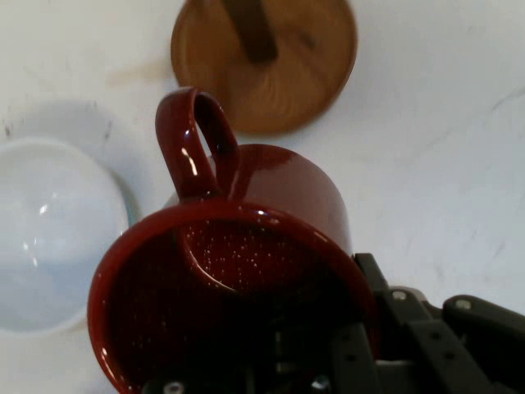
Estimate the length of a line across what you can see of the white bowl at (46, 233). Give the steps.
True span ≈ 13.0 cm
Opposite edges: (64, 143), (64, 328)
Span in pixels = 328 − 143 = 185 px
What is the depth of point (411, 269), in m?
0.366
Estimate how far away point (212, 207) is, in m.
0.127
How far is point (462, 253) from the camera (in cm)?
36.2
